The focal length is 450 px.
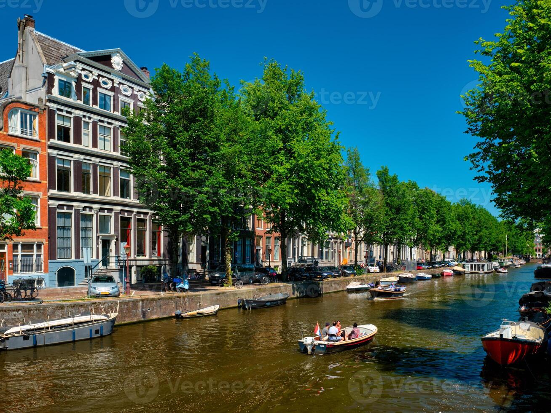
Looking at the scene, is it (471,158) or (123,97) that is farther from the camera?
(123,97)

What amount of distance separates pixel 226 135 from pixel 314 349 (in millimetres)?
21814

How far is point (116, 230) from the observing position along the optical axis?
42.8 meters

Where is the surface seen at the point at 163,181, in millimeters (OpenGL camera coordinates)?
(-8426, 1926, -34353)

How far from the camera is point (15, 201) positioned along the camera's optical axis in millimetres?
25729

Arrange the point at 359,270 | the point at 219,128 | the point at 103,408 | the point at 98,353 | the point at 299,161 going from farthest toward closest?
the point at 359,270, the point at 299,161, the point at 219,128, the point at 98,353, the point at 103,408

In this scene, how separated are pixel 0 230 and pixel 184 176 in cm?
1246

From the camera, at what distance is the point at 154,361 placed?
2090cm

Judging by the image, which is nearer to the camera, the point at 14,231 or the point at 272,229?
the point at 14,231

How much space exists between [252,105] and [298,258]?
3304cm

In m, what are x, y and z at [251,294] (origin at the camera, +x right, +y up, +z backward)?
(-2.10, -7.59, -39.01)

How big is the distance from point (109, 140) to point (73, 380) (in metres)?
29.4

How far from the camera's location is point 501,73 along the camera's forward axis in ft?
82.7

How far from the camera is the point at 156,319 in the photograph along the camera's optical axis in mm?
31020

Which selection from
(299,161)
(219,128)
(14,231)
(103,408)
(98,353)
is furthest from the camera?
(299,161)

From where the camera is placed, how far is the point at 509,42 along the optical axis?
26028 mm

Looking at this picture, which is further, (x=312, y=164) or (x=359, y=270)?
(x=359, y=270)

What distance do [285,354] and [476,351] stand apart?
33.5 feet

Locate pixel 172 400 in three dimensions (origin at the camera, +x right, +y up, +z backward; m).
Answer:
(-3.65, -6.87, -16.15)

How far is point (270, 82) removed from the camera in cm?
4708

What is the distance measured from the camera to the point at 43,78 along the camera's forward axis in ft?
127

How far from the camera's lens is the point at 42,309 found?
2486cm

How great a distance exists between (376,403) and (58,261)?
3017 cm
